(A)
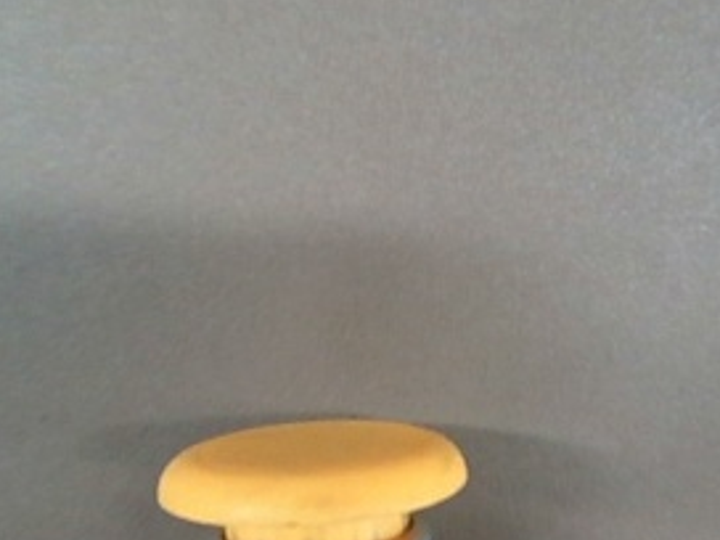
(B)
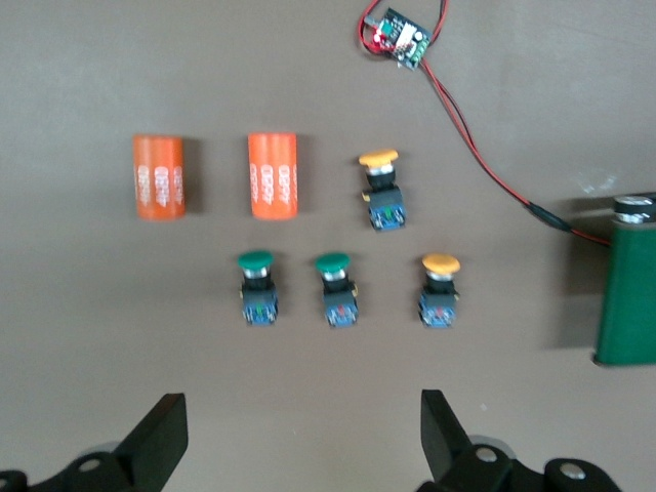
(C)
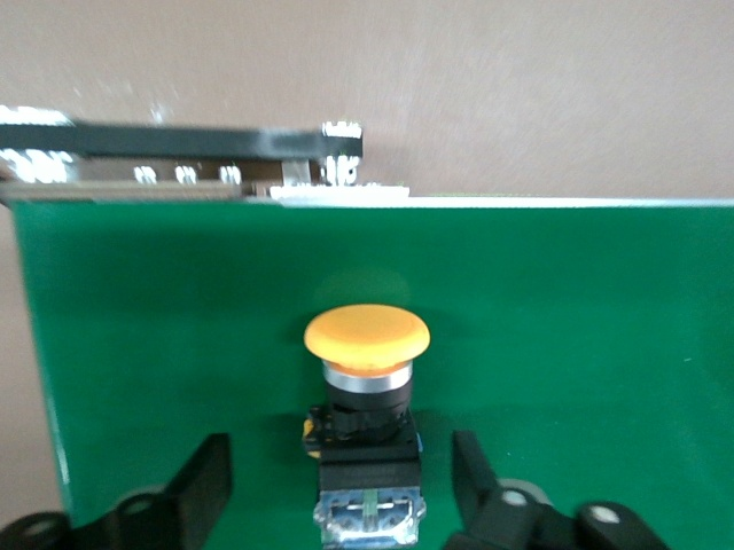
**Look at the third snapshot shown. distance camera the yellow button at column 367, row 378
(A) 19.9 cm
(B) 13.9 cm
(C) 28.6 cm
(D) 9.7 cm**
B

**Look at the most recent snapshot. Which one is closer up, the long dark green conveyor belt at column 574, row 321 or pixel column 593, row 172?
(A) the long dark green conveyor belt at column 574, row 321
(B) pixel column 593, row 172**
A

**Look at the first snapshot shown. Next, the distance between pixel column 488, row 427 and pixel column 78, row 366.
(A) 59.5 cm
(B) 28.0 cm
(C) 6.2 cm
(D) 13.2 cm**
C

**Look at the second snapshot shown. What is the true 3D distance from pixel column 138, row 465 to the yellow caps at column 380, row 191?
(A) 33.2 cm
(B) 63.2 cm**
A

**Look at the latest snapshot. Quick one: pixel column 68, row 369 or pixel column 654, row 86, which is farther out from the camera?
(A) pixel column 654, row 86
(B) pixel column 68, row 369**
A

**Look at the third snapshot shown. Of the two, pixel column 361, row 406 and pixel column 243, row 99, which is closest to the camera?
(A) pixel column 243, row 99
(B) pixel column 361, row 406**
B

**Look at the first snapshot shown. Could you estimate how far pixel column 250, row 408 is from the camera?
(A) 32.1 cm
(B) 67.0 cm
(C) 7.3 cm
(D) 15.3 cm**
D

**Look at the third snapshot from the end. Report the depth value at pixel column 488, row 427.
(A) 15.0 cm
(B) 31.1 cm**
A

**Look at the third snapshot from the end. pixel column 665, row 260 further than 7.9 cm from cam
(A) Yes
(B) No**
A

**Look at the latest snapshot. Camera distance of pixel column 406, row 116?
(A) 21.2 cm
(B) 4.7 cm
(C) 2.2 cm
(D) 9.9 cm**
A

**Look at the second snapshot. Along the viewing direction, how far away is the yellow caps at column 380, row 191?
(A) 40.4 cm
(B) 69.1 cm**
A

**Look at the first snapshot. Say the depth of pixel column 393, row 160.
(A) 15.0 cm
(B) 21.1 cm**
A

